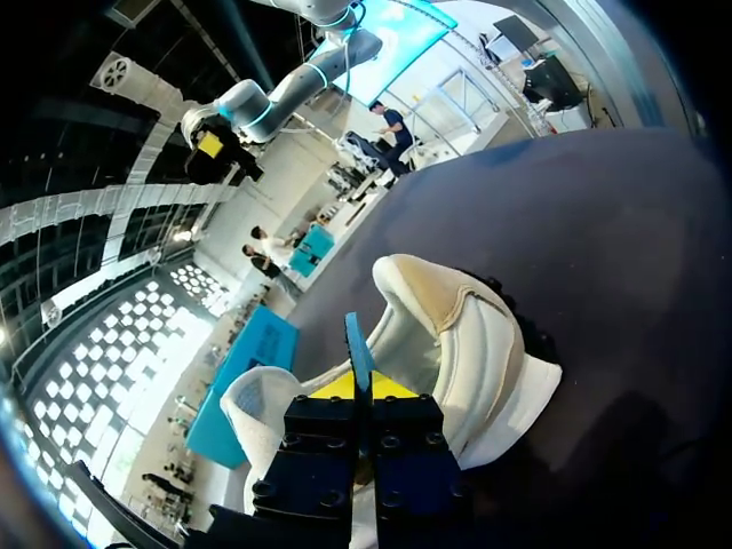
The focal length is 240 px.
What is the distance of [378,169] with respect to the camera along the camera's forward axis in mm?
3959

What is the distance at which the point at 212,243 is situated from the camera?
20.740 ft

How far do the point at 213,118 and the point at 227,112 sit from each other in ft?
0.308

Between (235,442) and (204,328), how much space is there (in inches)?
287.08

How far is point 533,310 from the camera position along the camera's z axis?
0.484 ft

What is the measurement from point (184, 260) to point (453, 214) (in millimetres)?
8492

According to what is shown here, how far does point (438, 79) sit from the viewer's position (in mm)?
2206

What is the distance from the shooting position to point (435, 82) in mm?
2281

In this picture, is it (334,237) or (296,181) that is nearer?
(334,237)

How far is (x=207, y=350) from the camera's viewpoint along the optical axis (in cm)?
563.5

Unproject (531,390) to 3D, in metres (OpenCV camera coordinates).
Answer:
(0.093, 0.061, 0.100)

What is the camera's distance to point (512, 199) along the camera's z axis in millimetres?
242

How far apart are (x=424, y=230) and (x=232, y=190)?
744.3 cm

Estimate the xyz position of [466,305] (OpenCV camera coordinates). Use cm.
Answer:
(4.3, 1.1, 9.6)

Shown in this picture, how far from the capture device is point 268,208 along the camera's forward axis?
612.9 cm

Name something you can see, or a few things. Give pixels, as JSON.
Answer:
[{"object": "thin blue insole", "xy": [356, 343]}, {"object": "white lace-up trainer", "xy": [458, 332]}]

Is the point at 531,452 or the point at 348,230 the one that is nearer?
the point at 531,452

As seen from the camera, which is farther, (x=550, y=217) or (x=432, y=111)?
(x=432, y=111)
